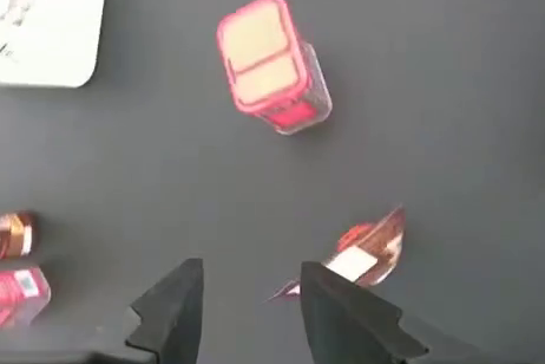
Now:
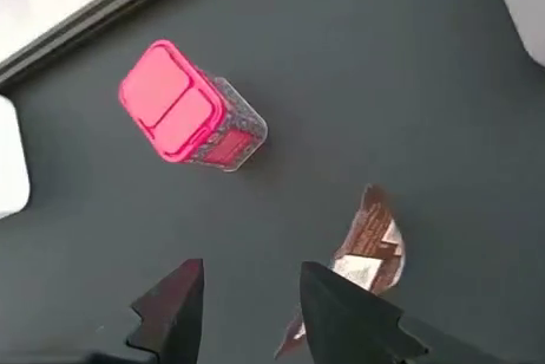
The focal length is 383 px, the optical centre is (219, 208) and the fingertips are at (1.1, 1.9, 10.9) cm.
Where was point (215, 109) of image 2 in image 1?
[299, 81]
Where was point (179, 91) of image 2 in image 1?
[275, 50]
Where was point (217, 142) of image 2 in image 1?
[287, 108]
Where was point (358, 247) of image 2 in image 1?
[366, 244]
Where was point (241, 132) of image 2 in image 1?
[308, 107]
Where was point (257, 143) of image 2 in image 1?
[317, 118]
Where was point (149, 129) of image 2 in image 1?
[234, 73]
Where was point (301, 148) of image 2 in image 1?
[353, 139]
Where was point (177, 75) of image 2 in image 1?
[279, 34]
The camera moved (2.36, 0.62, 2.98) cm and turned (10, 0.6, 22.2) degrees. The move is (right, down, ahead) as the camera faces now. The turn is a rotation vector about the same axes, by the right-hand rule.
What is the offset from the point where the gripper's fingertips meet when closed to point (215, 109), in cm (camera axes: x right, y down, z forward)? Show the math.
Same point in image 1: (299, 81)
Lens distortion: small
With the camera's turn undone = (299, 81) rotated by (-10, -0.6, -22.2) degrees = (252, 132)
Shift in x = 252 − 215 = 37 px
Pixels from centre = 252 − 219 = 33 px
Depth = (focal length × move right − pixels from centre × move ahead) ÷ shift = (383 × 2.36 − 33 × 2.98) ÷ 37 = (903.88 − 98.34) ÷ 37 = 805.54 ÷ 37 = 21.8 cm
Right of the camera = (x − centre x) × depth ÷ focal length = (215 − 219) × 21.8 ÷ 383 = -0.2 cm
Down from the camera = (y − centre y) × depth ÷ focal length = (109 − 208) × 21.8 ÷ 383 = -5.6 cm
Offset = (right, down, depth) − fingertips = (-0.2, -5.6, 21.8) − (1.1, 1.9, 10.9) = (-1.3, -7.5, 10.9) cm
Would closing now pinch that exact spot? no
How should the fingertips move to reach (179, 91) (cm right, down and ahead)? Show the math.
Same point in image 1: (275, 50)
Lens distortion: small
With the camera's turn undone = (275, 50) rotated by (-10, -0.6, -22.2) degrees = (220, 114)
Shift in x = 220 − 179 = 41 px
Pixels from centre = 220 − 219 = 1 px
Depth = (focal length × move right − pixels from centre × move ahead) ÷ shift = (383 × 2.36 − 1 × 2.98) ÷ 41 = (903.88 − 2.98) ÷ 41 = 900.9 ÷ 41 = 22.0 cm
Right of the camera = (x − centre x) × depth ÷ focal length = (179 − 219) × 22.0 ÷ 383 = -2.3 cm
Down from the camera = (y − centre y) × depth ÷ focal length = (91 − 208) × 22.0 ÷ 383 = -6.7 cm
Offset = (right, down, depth) − fingertips = (-2.3, -6.7, 22.0) − (1.1, 1.9, 10.9) = (-3.4, -8.6, 11.1) cm
Would closing now pinch that exact spot? no
